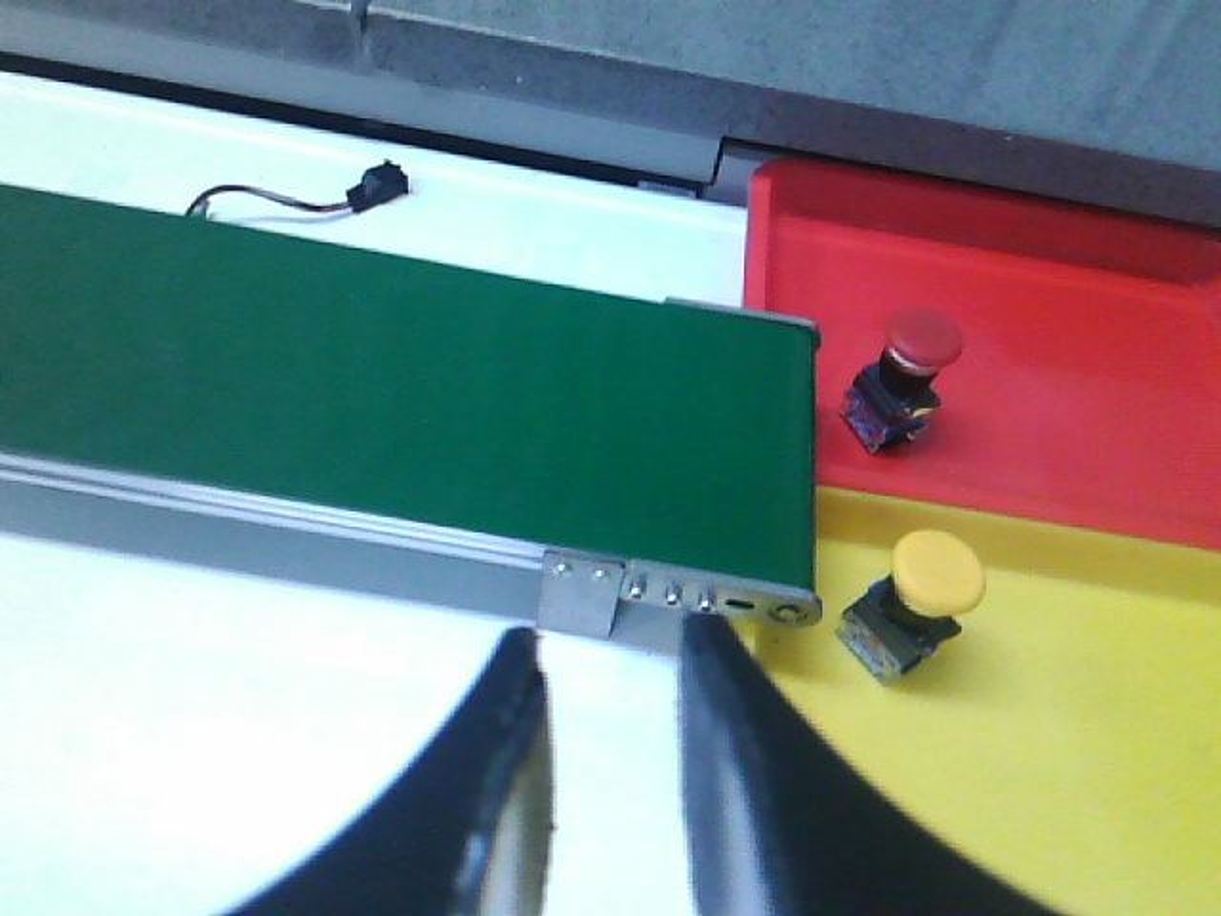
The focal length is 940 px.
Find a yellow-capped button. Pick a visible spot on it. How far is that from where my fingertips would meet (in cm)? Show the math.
Where the fingertips would meet: at (628, 694), depth ≈ 11.7 cm
Yellow-capped button: at (909, 596), depth ≈ 37.5 cm
Forward = object depth - fingertip depth = 37.5 - 11.7 = 25.8 cm
Right of the fingertips ≈ 11.8 cm
Down from the fingertips ≈ 3.2 cm
Straight-line distance = √(forward² + right² + down²) = √(25.8² + 11.8² + 3.2²) = 28.6 cm
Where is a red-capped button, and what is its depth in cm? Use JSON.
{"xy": [901, 374], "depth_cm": 46.4}
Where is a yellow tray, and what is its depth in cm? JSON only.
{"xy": [1069, 764], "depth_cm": 41.3}
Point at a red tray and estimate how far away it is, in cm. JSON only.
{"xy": [1069, 363], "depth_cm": 56.2}
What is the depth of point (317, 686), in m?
0.404
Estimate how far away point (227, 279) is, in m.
0.439
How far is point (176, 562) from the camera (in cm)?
43.1
